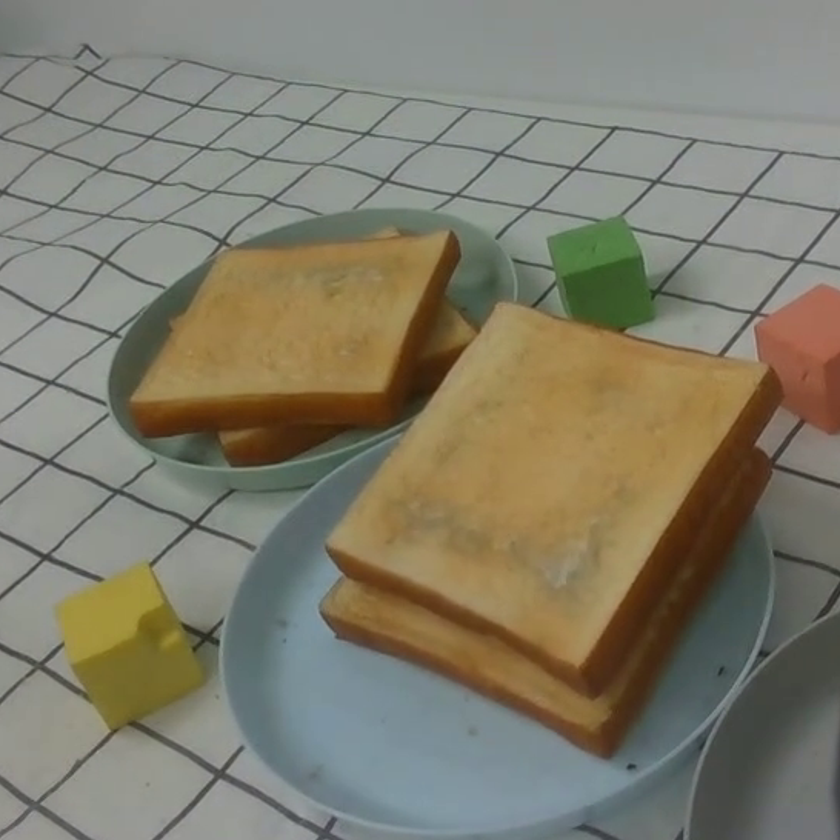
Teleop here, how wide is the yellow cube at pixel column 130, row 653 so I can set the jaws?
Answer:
3.7 centimetres.
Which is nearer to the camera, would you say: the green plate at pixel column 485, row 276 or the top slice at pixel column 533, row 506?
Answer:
The top slice.
